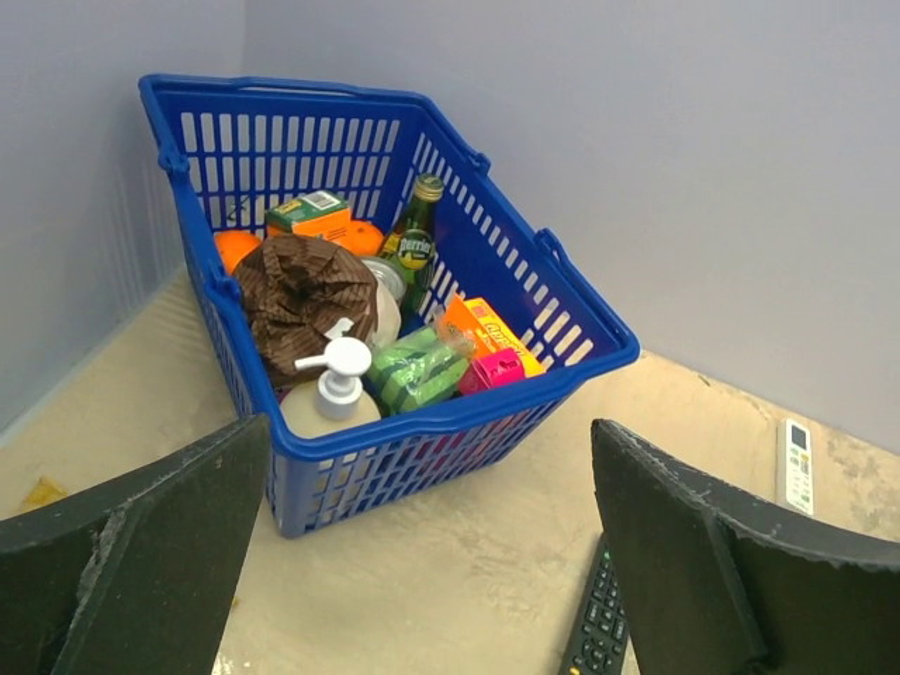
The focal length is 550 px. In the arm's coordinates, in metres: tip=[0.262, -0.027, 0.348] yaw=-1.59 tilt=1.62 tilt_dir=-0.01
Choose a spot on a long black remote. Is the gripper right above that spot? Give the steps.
Long black remote: pixel (598, 640)
Where the gripper would land: below the image
Offset right in the image ≈ 0.232 m
Offset up in the image ≈ 0.053 m
Image right, in the arm's axes = (cos(yaw), sin(yaw)) = (cos(-1.59), sin(-1.59)) = (-0.019, -1.000)
Image up, in the arm's axes = (-sin(yaw), cos(yaw)) = (1.000, -0.019)
Move = offset right × image right + offset up × image up = 0.232 × (-0.019, -1.000) + 0.053 × (1.000, -0.019) = (0.049, -0.233) m
New position = tip + move = (0.262, -0.027) + (0.049, -0.233) = (0.311, -0.260) m
Length of the move = √(0.049² + (-0.233)²) = 0.238 m
Lined up (within 0.02 m)? 0.238 ≥ 0.02, so no
